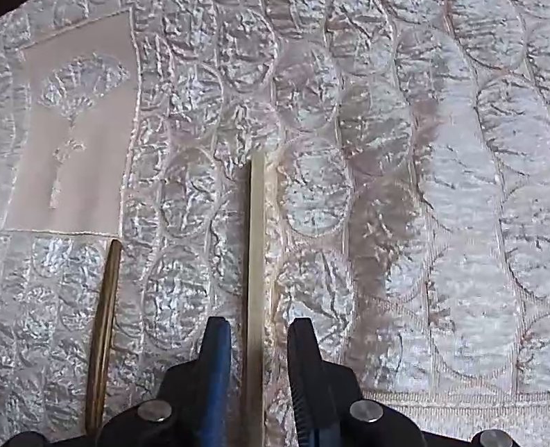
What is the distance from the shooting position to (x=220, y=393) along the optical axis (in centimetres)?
9.0

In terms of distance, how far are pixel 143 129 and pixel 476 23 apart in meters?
0.168

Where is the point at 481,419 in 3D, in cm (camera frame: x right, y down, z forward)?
(6.4, 6.0, 10.9)

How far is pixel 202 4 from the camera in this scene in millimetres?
195

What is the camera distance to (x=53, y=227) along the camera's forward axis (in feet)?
0.677

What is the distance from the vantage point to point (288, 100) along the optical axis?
18.3 cm

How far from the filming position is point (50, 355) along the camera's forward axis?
0.576 feet

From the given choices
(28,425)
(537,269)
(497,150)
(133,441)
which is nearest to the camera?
(133,441)

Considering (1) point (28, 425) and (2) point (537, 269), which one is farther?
(1) point (28, 425)

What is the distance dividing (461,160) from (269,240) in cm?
7.9

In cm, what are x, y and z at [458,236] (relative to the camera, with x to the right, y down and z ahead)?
(6.3, 0.5, 13.7)

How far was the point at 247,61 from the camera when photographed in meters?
0.194

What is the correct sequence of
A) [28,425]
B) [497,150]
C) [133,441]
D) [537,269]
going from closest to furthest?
[133,441] → [537,269] → [497,150] → [28,425]

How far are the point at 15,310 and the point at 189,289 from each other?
0.360 feet

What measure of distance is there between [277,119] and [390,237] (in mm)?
73

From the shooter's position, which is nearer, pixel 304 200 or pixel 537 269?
pixel 537 269

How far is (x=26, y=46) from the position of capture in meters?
0.238

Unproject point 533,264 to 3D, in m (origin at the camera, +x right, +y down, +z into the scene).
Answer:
(0.087, 0.014, 0.124)

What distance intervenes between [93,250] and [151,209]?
36 mm

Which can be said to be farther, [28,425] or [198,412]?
[28,425]

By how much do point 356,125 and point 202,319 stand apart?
0.320 feet

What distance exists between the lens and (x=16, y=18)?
0.782 feet

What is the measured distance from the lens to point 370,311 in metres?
0.138
